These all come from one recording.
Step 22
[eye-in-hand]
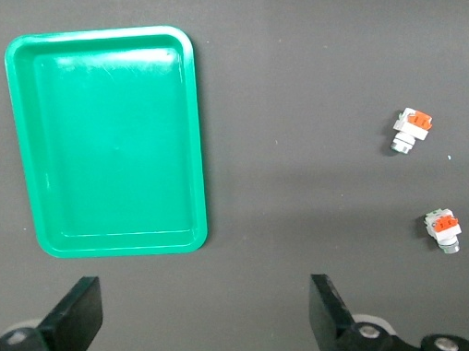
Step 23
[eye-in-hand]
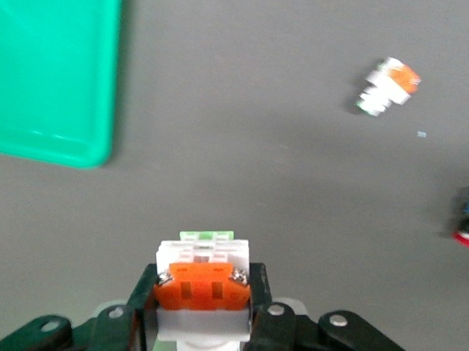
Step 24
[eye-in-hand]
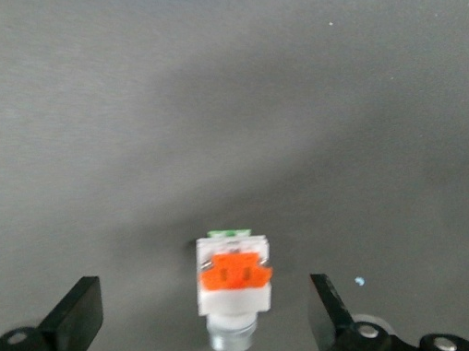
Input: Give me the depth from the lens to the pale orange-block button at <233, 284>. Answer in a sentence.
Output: Its depth is about 18.3 centimetres.
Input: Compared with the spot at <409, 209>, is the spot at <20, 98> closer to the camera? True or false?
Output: true
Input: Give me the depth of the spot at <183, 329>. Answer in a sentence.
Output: It's roughly 22.1 centimetres from the lens.
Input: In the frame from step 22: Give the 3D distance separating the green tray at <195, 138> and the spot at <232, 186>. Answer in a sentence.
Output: That's roughly 9.9 centimetres.
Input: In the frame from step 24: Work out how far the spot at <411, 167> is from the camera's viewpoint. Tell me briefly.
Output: Estimated at 21.0 centimetres.
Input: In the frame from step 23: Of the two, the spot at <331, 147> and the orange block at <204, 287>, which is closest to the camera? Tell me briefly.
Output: The orange block at <204, 287>, I think.
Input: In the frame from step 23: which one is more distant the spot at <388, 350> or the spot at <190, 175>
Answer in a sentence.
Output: The spot at <190, 175> is deeper.
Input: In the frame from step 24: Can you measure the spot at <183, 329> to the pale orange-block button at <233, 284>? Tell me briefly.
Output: Close to 6.3 centimetres.
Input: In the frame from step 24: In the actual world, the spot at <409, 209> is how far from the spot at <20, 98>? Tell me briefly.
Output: 22.5 centimetres
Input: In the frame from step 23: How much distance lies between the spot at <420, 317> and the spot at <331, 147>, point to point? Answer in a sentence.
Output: It's about 32.4 centimetres.
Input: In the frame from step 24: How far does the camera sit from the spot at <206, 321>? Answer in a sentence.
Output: The camera is 22.1 centimetres from the spot at <206, 321>.
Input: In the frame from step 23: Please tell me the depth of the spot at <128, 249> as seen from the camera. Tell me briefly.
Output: Close to 52.1 centimetres.
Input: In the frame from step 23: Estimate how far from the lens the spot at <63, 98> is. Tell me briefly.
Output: 42.6 centimetres.
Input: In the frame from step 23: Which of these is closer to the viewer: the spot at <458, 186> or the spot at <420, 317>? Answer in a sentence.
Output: That's the spot at <458, 186>.
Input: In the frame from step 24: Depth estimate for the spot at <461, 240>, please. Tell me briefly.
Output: 22.8 centimetres or so.
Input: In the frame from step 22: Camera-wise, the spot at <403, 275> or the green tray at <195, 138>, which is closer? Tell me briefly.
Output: Should be the green tray at <195, 138>.
